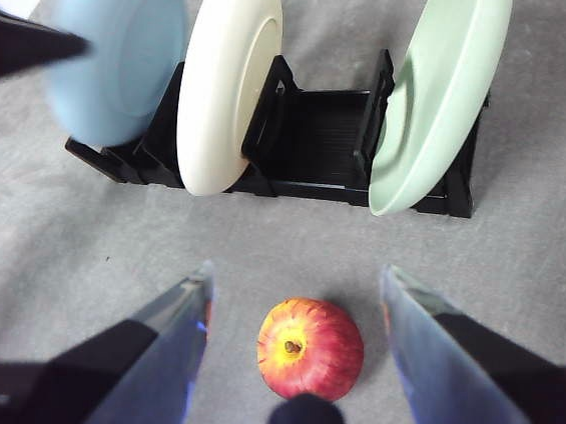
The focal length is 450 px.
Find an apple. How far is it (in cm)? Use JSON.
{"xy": [310, 342], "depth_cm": 29.6}
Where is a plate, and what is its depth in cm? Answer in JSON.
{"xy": [236, 34], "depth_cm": 29.9}
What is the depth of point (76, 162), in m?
0.587
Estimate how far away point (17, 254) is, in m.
0.549
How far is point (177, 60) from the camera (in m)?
0.465
